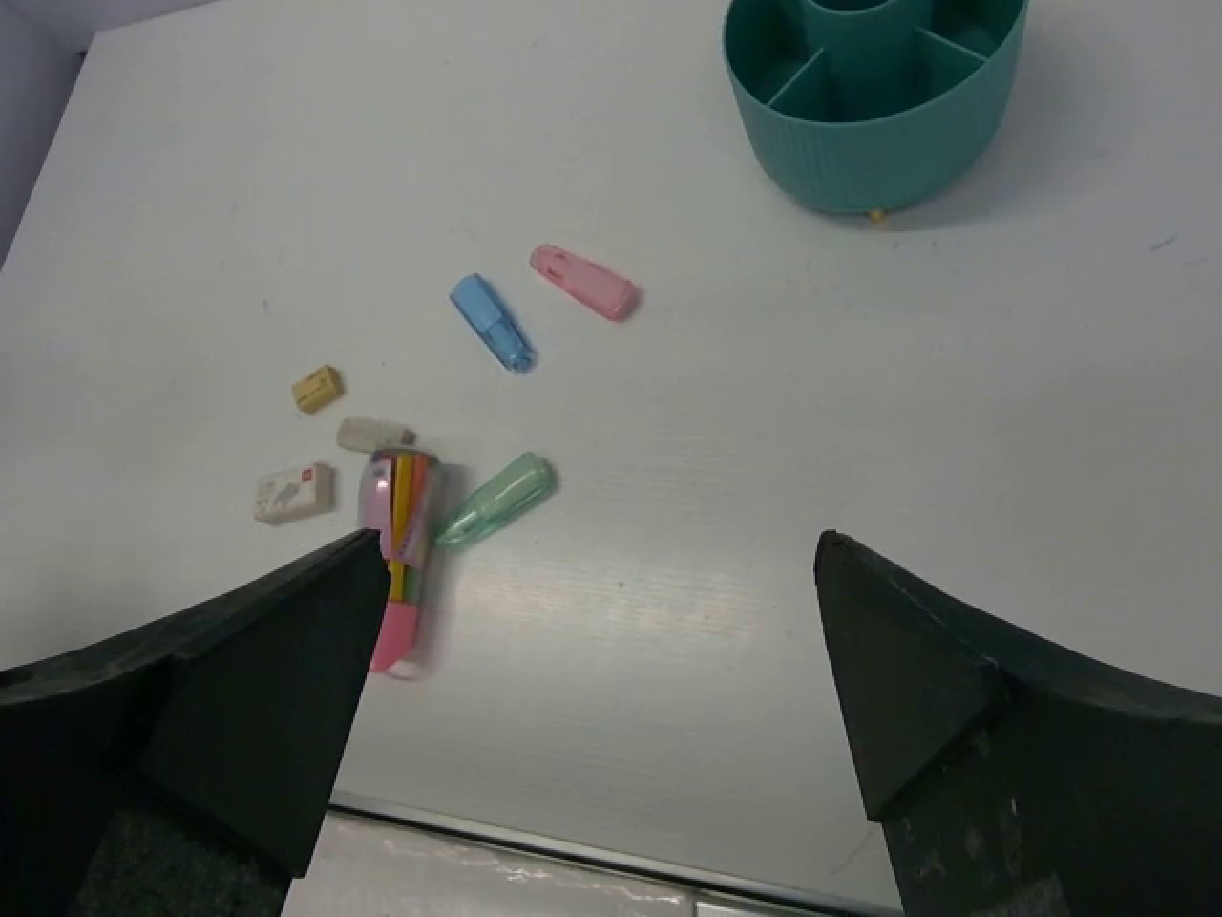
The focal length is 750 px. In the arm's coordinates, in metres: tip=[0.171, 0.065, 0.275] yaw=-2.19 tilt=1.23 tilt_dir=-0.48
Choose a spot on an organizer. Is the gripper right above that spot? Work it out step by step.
Organizer: pixel (875, 96)
Spot straight below the gripper: (800, 650)
Error right in the image ≈ 0.068 m
Error up in the image ≈ 0.277 m
Image right, in the arm's axes = (cos(yaw), sin(yaw)) = (cos(-2.19), sin(-2.19)) = (-0.580, -0.814)
Image up, in the arm's axes = (-sin(yaw), cos(yaw)) = (0.814, -0.580)
Move = error right × image right + error up × image up = 0.068 × (-0.580, -0.814) + 0.277 × (0.814, -0.580) = (0.186, -0.216) m
Goal = tip + move = (0.171, 0.065) + (0.186, -0.216) = (0.357, -0.151) m
Distance to move = √(0.186² + (-0.216)²) = 0.285 m
Lined up (within 0.02 m)? 0.285 ≥ 0.02, so no
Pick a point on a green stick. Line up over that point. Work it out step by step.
Green stick: pixel (493, 501)
Spot straight below the gripper: (800, 650)
Error right in the image ≈ -0.175 m
Error up in the image ≈ 0.090 m
Image right, in the arm's axes = (cos(yaw), sin(yaw)) = (cos(-2.19), sin(-2.19)) = (-0.580, -0.814)
Image up, in the arm's axes = (-sin(yaw), cos(yaw)) = (0.814, -0.580)
Move = error right × image right + error up × image up = -0.175 × (-0.580, -0.814) + 0.090 × (0.814, -0.580) = (0.175, 0.090) m
Goal = tip + move = (0.171, 0.065) + (0.175, 0.090) = (0.346, 0.155) m
Distance to move = √(0.175² + 0.090²) = 0.197 m
Lined up before moving (within 0.02 m)? 0.197 ≥ 0.02, so no
